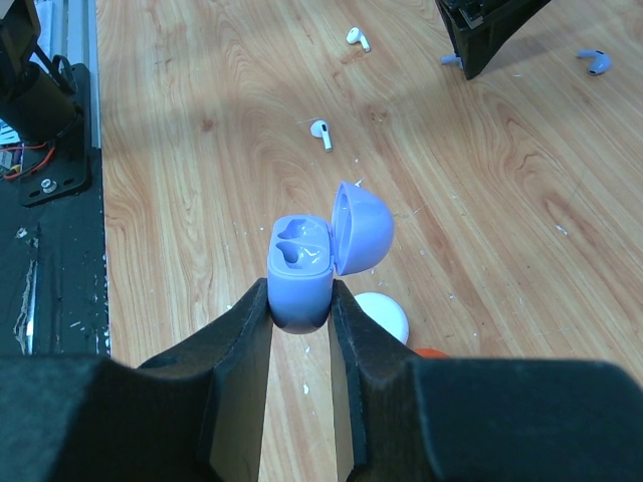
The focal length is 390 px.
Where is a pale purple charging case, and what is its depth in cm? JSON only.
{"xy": [306, 250], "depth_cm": 12.6}
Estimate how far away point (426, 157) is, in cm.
33.6
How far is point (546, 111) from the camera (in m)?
0.338
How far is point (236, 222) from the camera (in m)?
0.336
